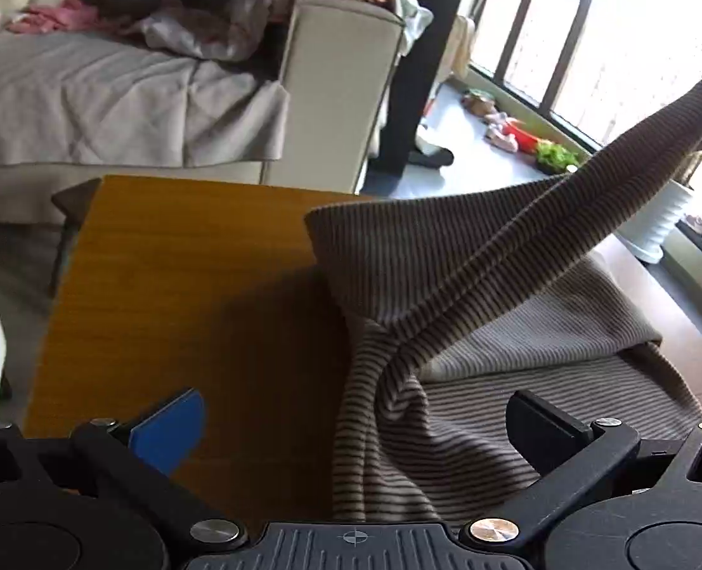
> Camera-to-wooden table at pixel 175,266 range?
11.8 inches
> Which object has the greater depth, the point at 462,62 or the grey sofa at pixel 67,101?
the point at 462,62
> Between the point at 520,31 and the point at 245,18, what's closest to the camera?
the point at 245,18
